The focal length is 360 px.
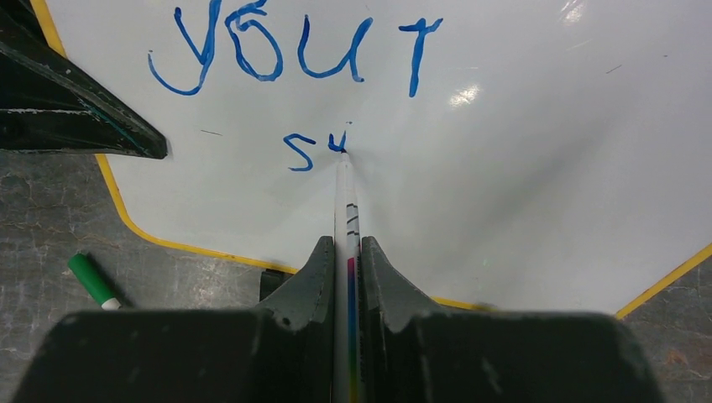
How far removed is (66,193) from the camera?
27.3 centimetres

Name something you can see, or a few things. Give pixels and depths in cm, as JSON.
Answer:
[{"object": "marker", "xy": [343, 197], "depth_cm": 15.4}, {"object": "mid-table whiteboard", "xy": [520, 185], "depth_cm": 18.3}]

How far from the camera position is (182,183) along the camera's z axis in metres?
0.212

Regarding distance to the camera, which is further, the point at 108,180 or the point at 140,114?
the point at 108,180

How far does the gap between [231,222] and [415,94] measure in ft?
0.463

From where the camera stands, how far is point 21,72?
0.160 meters

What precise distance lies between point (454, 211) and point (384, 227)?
0.139ft

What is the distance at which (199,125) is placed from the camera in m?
0.183

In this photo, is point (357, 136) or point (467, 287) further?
point (467, 287)

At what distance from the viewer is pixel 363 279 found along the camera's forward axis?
0.104m

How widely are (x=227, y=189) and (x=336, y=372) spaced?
14.5 cm

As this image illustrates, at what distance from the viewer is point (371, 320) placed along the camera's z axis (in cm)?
7.7

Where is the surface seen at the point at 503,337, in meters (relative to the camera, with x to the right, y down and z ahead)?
(0.014, 0.012, 0.033)

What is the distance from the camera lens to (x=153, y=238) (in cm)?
25.1

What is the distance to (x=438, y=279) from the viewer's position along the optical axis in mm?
243

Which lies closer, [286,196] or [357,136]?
[357,136]

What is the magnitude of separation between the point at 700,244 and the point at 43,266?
1.400 feet

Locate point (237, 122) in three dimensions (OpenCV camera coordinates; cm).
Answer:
(-5.8, -4.0, 17.9)
